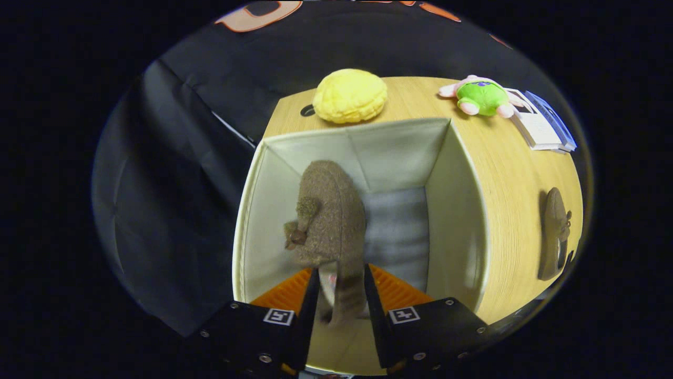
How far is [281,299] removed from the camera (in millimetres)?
83

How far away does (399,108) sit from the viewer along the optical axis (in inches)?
13.32

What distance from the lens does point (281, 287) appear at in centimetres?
9.9

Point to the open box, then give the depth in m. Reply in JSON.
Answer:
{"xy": [462, 210], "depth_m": 0.116}

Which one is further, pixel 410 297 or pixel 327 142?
pixel 327 142

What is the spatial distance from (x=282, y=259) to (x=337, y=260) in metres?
0.062

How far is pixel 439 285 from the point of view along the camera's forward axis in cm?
15.2

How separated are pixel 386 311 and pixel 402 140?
0.151 meters

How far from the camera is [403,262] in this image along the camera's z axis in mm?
233

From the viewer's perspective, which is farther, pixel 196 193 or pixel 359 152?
pixel 196 193

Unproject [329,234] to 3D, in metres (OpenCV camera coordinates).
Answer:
(-0.010, 0.038, 0.147)

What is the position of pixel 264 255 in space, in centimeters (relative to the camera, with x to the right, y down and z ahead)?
(-7.0, 6.2, 13.9)

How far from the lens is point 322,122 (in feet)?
1.243

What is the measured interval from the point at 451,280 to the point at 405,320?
100 millimetres

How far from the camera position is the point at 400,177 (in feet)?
0.729

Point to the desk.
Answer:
(515, 179)

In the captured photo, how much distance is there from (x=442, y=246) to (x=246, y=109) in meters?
0.845

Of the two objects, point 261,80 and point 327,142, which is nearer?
point 327,142

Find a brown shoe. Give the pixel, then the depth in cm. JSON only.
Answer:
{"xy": [328, 216], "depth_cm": 15.4}

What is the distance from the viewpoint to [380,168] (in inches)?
7.78
